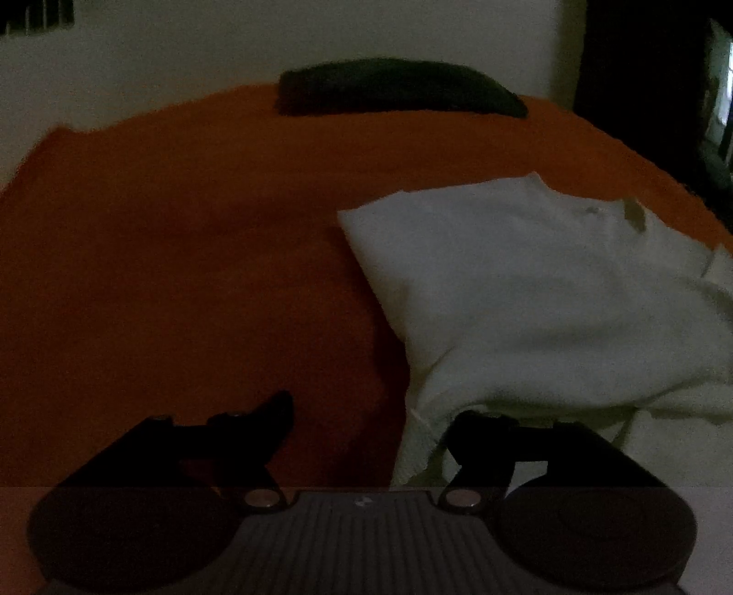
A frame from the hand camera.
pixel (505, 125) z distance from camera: 0.547 m.
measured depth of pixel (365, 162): 0.367 m.
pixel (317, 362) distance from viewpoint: 0.182 m.
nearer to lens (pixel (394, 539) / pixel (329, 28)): Pixel (394, 539).
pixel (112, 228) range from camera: 0.278 m.
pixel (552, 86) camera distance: 1.013 m.
